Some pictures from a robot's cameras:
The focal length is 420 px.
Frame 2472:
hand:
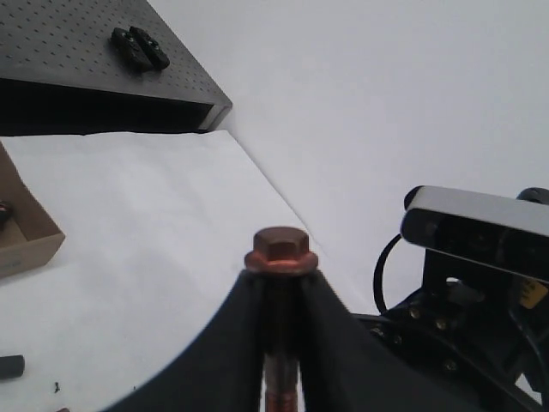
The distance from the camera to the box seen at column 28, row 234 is 43.9 centimeters.
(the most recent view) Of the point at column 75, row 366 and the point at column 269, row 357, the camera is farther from the point at column 75, row 366.
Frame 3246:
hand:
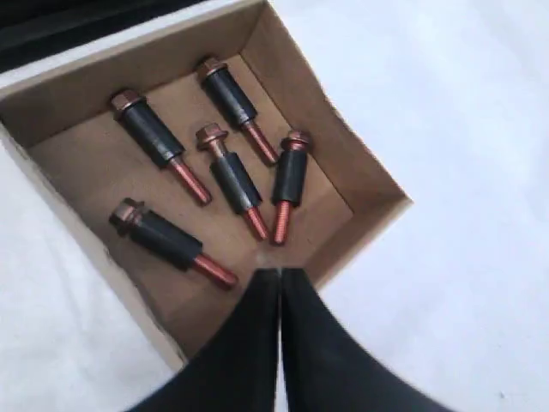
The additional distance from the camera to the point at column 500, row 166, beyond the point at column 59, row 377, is 16.2 centimeters.
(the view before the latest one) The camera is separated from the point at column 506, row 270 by 20.7 centimeters.
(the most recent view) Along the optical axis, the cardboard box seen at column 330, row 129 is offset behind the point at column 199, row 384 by 17.9 centimeters.
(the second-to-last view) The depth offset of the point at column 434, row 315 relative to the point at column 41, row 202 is -27.2 centimeters.
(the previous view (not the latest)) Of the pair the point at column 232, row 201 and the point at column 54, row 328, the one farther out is the point at column 232, row 201.
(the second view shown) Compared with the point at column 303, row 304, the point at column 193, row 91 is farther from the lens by 15.6 centimeters.
